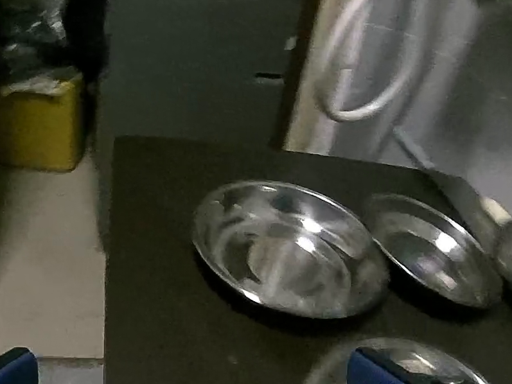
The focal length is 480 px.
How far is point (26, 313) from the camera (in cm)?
124.2
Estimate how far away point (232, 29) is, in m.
1.077
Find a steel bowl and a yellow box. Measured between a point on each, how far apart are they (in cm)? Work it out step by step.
Steel bowl: at (288, 247), depth ≈ 42.5 cm
Yellow box: at (17, 125), depth ≈ 164.7 cm
Gap across the image ≈ 83.8 cm
Depth gap = 164.7 - 42.5 = 122.2 cm
Total distance = √(gap across the image² + depth gap²) = √(83.8² + 122.2²) = 148.2 cm
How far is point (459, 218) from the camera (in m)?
0.525
